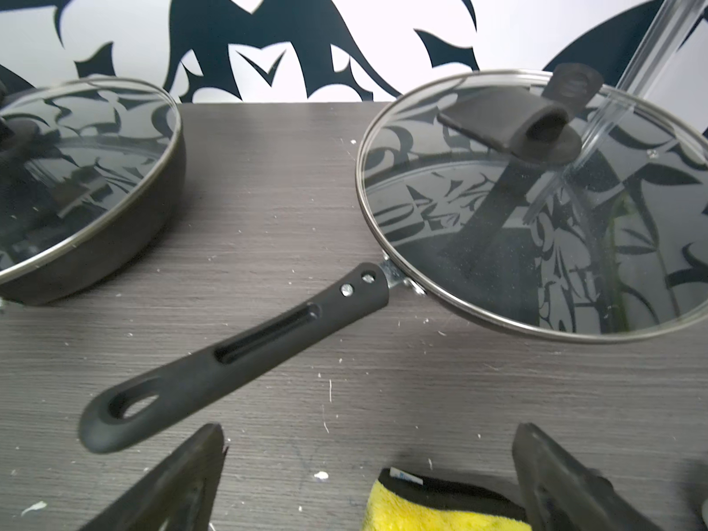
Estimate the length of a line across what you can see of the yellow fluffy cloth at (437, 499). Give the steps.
Real size ≈ 9.0 cm
Edge pixels: (368, 499), (507, 499)
Size in pixels = 507 - 368 = 139 px
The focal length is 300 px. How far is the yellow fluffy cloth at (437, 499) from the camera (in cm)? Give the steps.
Distance = focal length · real size / size in pixels = 300 · 9.0 / 139 = 19.4 cm
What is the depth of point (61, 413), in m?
0.253
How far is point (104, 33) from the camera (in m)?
0.474
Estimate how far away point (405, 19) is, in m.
0.433
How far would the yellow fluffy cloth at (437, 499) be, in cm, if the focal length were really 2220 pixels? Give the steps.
Distance = focal length · real size / size in pixels = 2220 · 9.0 / 139 = 143.7 cm
